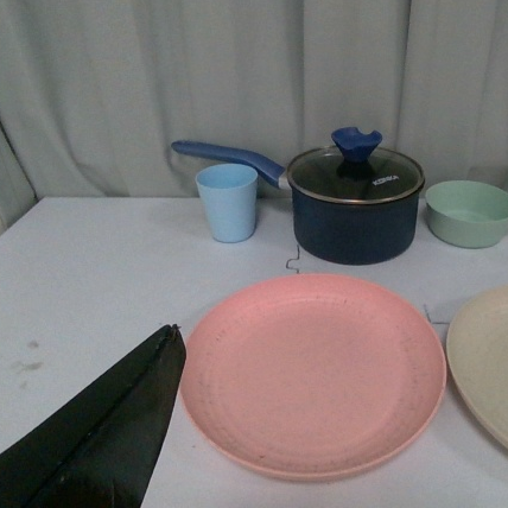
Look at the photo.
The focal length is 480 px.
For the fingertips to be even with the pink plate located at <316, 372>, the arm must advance 9 inches.
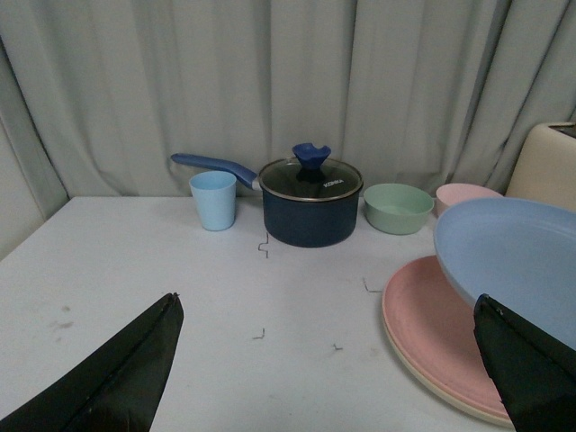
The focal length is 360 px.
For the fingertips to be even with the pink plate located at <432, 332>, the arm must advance 8 inches.
